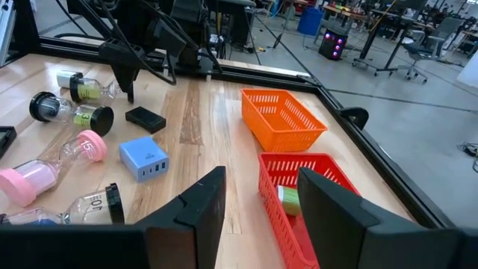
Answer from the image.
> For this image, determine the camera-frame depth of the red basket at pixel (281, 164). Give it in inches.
I'd estimate 13.3 inches.
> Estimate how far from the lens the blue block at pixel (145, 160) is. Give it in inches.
The depth is 12.4 inches.
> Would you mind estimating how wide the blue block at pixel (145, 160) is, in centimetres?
Looks like 4.9 centimetres.
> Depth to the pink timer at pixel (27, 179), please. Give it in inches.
That's 9.7 inches.
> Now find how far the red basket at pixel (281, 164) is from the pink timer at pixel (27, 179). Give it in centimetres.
Around 29.2 centimetres.
